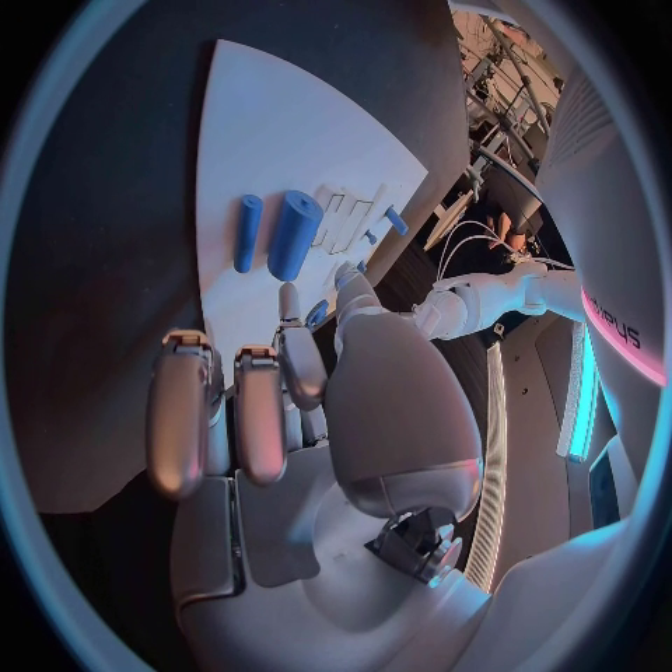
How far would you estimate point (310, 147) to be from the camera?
111 millimetres

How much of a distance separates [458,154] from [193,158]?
55.7 cm

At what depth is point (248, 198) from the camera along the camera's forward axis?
0.102m

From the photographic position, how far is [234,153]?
3.08 inches

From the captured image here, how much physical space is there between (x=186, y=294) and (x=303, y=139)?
0.422ft

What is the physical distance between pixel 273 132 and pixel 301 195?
0.155 feet

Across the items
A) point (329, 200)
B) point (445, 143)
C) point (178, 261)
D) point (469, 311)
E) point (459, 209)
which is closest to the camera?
point (178, 261)

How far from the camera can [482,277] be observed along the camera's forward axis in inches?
13.13

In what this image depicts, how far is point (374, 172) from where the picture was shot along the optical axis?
0.610 feet

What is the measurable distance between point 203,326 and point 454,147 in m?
0.522

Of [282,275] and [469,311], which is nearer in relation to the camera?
[282,275]

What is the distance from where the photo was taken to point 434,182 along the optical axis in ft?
1.206

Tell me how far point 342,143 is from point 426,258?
242.3cm

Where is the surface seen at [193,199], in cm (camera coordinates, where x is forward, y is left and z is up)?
(8.2, 8.1, 6.4)

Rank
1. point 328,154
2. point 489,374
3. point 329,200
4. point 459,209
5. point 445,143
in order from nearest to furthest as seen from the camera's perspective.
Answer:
1. point 328,154
2. point 329,200
3. point 445,143
4. point 459,209
5. point 489,374

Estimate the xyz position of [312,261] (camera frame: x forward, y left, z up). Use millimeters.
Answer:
(240, 24, 79)

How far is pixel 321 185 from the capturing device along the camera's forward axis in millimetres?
149

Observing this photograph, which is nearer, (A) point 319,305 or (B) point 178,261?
(B) point 178,261

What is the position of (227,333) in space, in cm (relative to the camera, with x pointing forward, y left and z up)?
(20.2, 12.1, 0.2)

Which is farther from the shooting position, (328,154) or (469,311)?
(469,311)

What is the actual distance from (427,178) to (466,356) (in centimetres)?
224.4

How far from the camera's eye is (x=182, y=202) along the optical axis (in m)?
0.077

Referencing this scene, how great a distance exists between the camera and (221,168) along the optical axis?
0.260 ft
